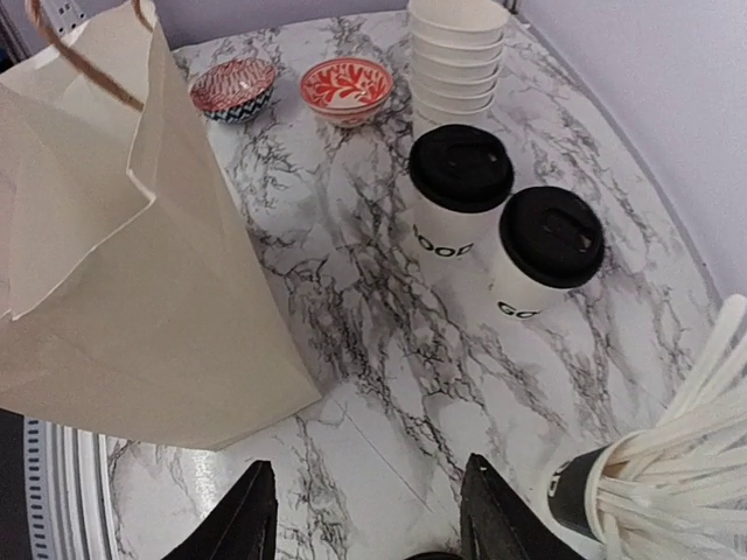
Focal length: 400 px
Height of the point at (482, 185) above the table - 12 cm.
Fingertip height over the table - 24 cm.
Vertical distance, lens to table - 35 cm.
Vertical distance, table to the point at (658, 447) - 12 cm.
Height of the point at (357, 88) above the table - 2 cm.
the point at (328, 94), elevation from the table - 2 cm.
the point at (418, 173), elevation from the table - 11 cm.
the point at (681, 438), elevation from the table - 14 cm.
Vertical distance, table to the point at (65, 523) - 0 cm.
